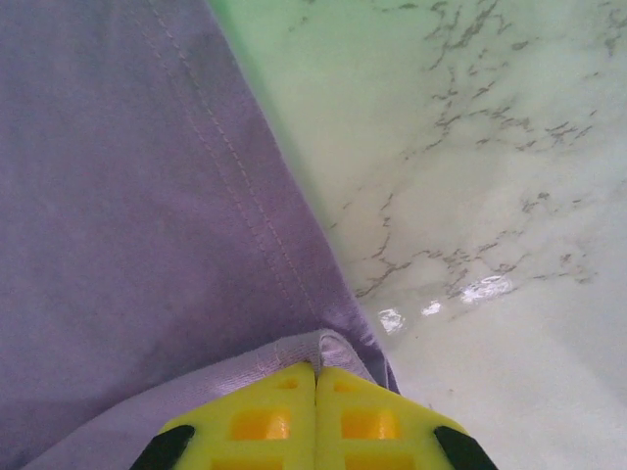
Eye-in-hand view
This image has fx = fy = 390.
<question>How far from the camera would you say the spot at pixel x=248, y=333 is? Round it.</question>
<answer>~0.13 metres</answer>
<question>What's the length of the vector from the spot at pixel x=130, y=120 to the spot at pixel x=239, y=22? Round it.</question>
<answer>~0.04 metres</answer>
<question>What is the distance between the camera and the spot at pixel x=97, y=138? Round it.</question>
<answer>~0.12 metres</answer>
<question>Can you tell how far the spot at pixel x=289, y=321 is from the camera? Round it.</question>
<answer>~0.13 metres</answer>
